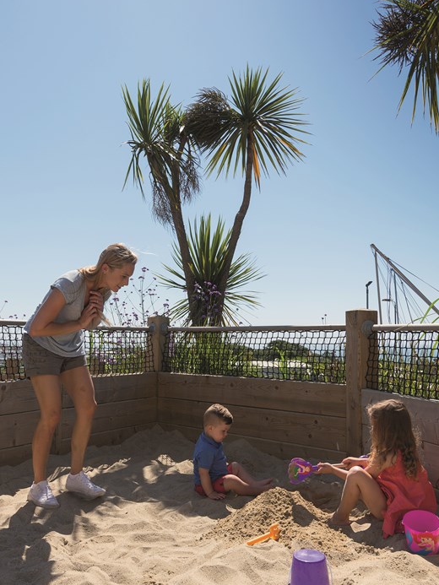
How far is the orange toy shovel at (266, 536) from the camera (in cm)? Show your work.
Edge pixels: (247, 545), (279, 524)
Actual size ≈ 18.2 cm
Size in pixels = √((279 - 247)² + (545 - 524)²) = 38 px
Focal length ≈ 550 px
Depth = focal length × actual size / size in pixels = 550 × 18.2 / 38 = 263.4 cm
